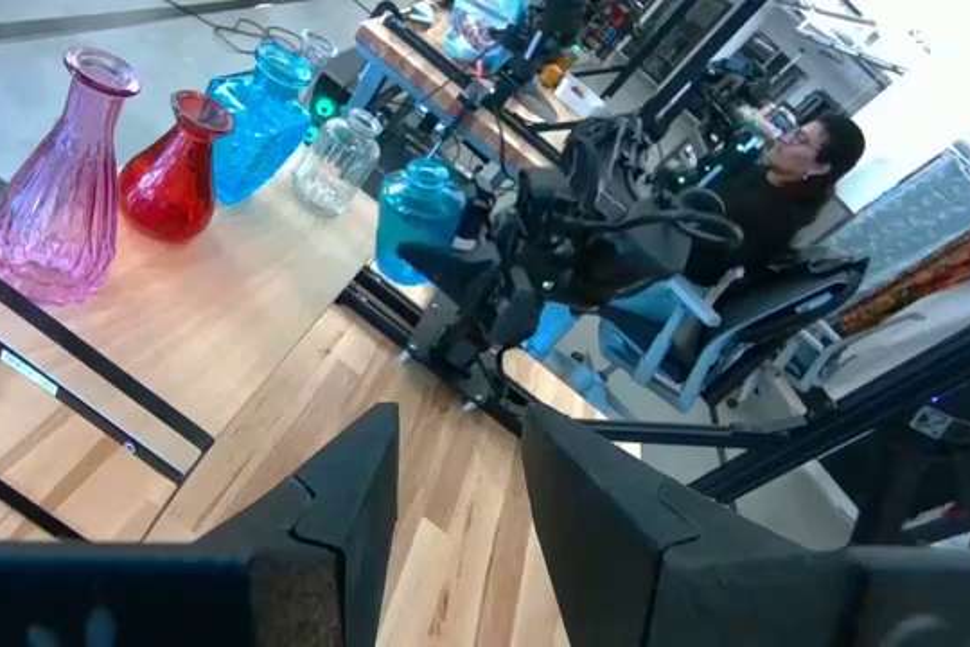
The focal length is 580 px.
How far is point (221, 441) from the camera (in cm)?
52.7
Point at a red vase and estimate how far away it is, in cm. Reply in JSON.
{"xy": [164, 180], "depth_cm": 40.6}
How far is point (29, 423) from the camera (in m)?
0.442
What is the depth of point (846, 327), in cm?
388.8
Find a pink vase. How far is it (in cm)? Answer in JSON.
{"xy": [51, 221], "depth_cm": 31.8}
